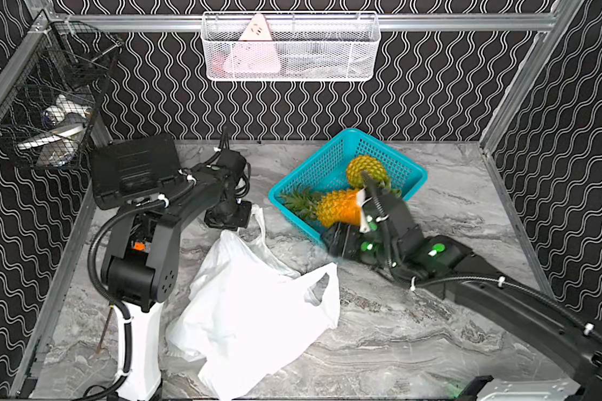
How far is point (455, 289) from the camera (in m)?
0.54
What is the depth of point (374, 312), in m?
0.90
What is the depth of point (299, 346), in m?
0.80
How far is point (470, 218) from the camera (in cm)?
106.3
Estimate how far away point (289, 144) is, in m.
1.24
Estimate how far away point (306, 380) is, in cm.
81.4
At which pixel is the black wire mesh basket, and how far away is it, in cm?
(44, 114), 85.9 cm
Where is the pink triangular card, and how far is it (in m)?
(255, 51), 0.905 m
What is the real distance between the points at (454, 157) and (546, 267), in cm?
37.5
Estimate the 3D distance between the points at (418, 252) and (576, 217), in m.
0.54
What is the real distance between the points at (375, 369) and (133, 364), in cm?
48.5
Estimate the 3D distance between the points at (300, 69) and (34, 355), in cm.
86.7
